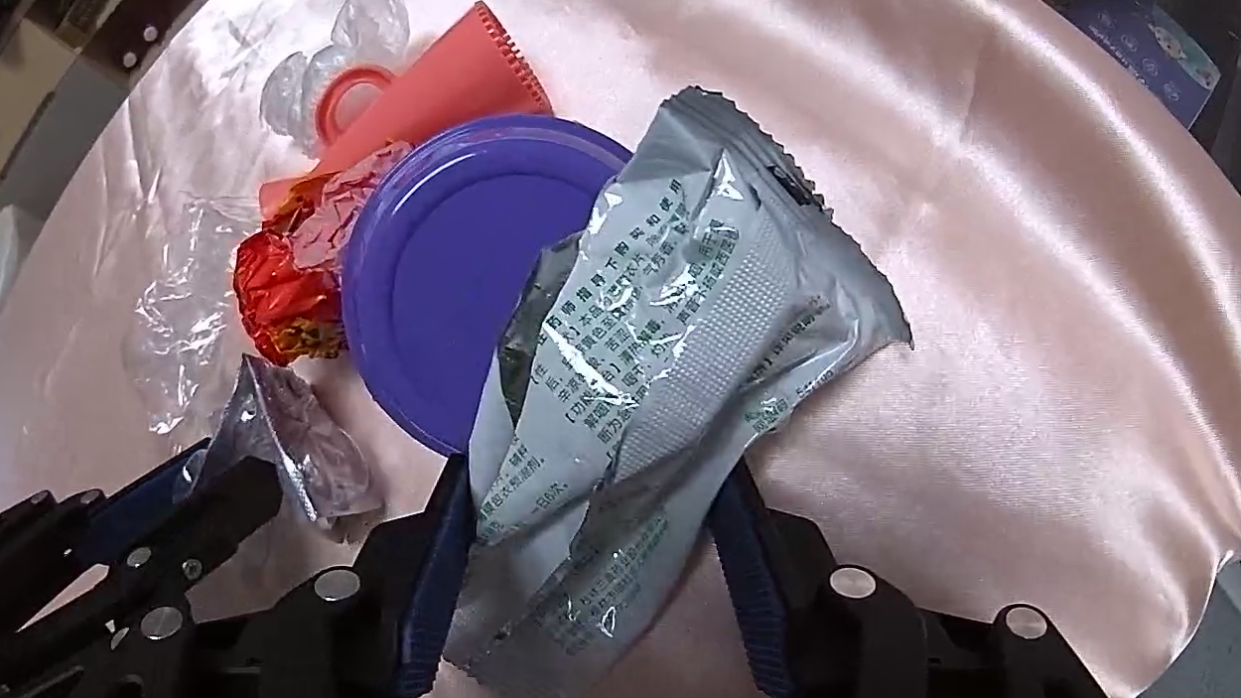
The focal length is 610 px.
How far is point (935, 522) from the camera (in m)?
0.107
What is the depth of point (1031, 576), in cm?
9.5
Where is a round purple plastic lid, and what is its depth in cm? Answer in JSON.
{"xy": [449, 238], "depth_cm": 11.3}
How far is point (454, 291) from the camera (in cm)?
11.4
